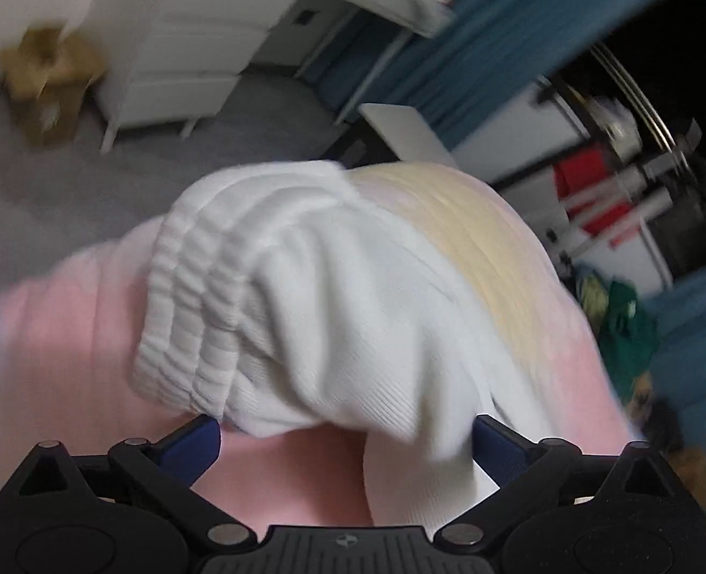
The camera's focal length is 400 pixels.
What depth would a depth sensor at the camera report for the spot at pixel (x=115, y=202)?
Around 914 mm.
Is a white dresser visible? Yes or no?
Yes.
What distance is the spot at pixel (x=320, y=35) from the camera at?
Around 1736 mm.
